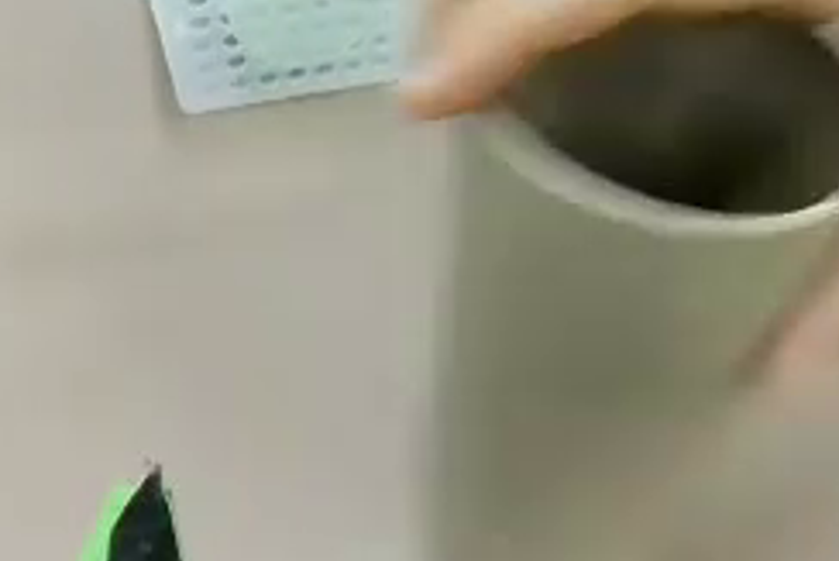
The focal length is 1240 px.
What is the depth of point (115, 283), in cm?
43.1
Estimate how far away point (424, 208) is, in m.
0.466
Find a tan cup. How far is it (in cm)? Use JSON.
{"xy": [613, 335], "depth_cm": 23.1}
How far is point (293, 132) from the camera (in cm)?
49.1
